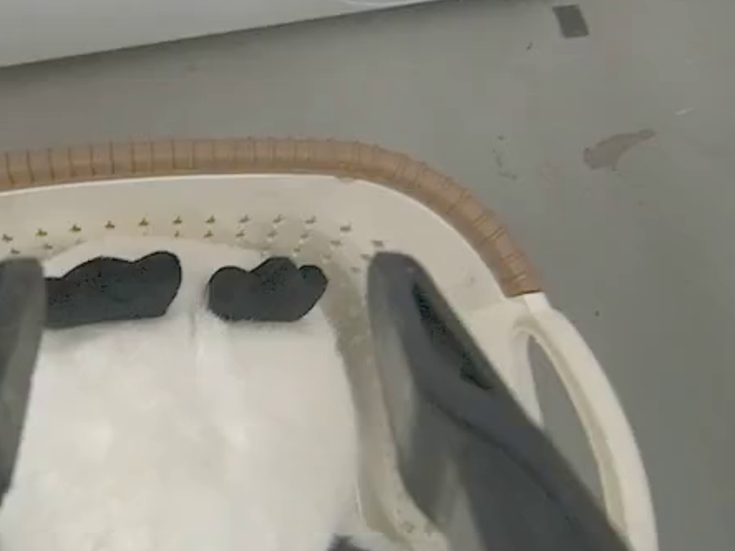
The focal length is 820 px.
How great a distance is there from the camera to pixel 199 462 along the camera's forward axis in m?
0.258

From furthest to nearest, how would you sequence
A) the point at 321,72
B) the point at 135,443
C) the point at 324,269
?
the point at 321,72
the point at 324,269
the point at 135,443

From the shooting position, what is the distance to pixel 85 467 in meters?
0.251

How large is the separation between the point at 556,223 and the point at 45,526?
0.304 metres

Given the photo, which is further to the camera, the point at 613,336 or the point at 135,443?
the point at 613,336

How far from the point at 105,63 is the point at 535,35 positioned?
9.52 inches

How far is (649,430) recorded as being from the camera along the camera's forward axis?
0.439 metres

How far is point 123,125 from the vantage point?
15.79 inches

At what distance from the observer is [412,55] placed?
17.90 inches

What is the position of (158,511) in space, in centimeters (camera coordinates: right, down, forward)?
(-6.6, 7.5, 25.2)

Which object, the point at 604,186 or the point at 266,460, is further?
the point at 604,186

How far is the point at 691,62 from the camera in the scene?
1.621 ft

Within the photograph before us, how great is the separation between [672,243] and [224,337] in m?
0.287

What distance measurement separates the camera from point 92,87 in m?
0.402

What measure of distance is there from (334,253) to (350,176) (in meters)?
0.045

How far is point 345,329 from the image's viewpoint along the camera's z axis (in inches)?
12.75

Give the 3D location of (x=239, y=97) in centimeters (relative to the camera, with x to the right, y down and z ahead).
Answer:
(-6.9, -9.5, 42.3)

